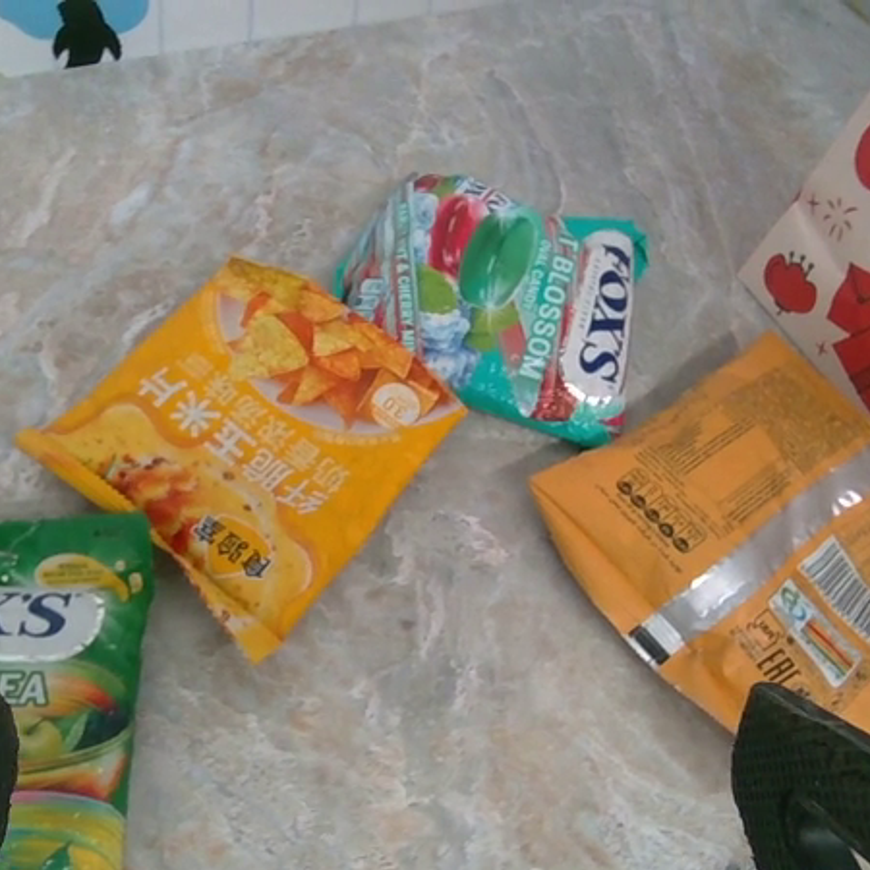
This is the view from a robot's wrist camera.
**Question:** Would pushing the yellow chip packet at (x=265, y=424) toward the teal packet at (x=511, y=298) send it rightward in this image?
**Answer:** yes

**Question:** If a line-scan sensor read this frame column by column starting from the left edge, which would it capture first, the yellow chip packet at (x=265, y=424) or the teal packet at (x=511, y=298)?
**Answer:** the yellow chip packet

